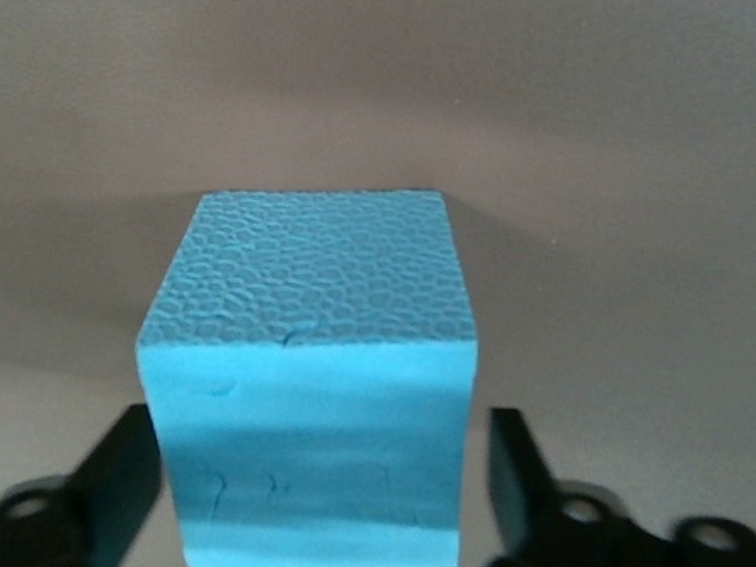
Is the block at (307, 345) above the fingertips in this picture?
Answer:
yes
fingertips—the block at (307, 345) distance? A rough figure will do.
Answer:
6cm
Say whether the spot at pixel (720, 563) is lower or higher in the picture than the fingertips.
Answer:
lower
